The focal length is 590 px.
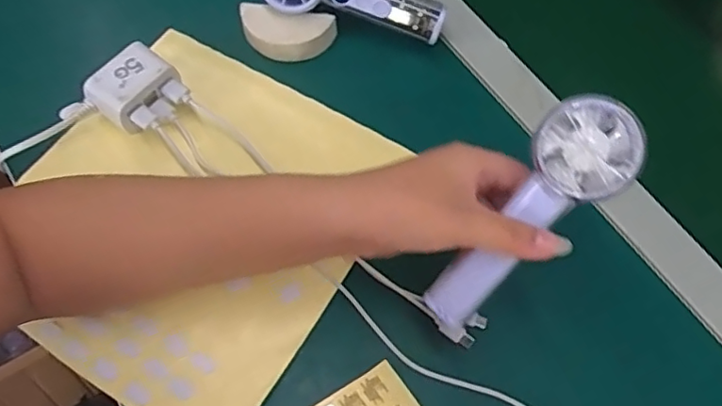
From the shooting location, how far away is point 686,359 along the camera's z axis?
1.271 ft

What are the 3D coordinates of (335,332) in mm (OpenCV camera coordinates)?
(-17, 86, 393)

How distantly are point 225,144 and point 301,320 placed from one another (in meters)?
0.155

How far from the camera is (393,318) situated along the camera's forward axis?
1.312ft

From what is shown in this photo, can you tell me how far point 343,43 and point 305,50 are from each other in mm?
33

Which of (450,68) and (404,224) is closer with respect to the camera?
(404,224)

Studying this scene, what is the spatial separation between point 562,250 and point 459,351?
4.33 inches

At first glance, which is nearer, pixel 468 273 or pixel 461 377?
pixel 468 273

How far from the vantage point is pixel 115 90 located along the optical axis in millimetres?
428

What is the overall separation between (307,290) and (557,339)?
0.171 m

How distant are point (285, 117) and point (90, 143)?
15.0 cm

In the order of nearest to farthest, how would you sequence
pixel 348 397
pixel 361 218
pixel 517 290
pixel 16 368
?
pixel 361 218 < pixel 348 397 < pixel 517 290 < pixel 16 368

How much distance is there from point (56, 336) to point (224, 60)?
240 millimetres

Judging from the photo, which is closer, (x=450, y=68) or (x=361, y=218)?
(x=361, y=218)

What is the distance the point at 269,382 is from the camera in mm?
371

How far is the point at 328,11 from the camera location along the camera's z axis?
48.6cm

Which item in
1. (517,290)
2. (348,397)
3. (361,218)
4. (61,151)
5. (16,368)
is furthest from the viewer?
(16,368)

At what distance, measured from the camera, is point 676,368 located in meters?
0.386

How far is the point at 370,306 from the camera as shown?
1.320 ft

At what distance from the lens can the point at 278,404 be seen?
0.369 metres

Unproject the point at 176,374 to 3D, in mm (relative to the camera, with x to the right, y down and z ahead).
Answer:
(-115, 107, 372)

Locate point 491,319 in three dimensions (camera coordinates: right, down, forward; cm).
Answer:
(8.7, 7.8, 39.8)

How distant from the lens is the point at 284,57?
0.489 meters
